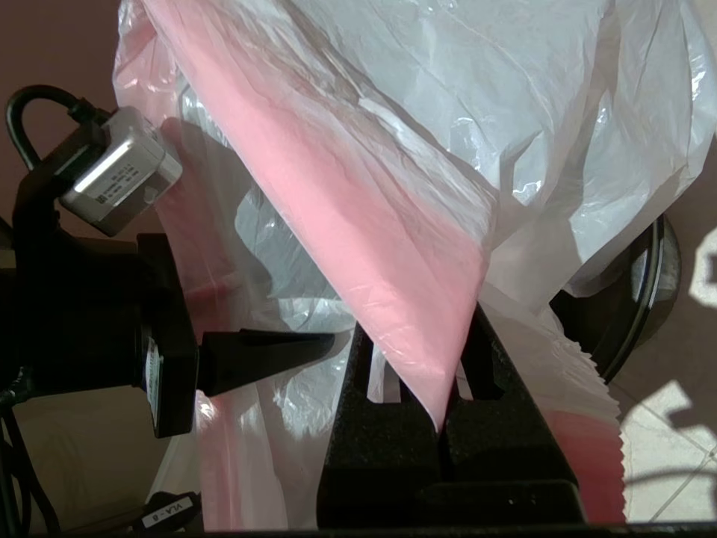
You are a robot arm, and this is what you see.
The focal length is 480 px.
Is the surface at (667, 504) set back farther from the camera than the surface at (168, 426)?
yes
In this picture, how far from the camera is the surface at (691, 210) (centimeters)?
~43.9 cm
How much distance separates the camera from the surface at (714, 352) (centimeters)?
~41.8 cm
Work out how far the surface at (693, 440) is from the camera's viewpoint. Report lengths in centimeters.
~42.3 cm
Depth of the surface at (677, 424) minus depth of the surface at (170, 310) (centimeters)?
~19.8 cm
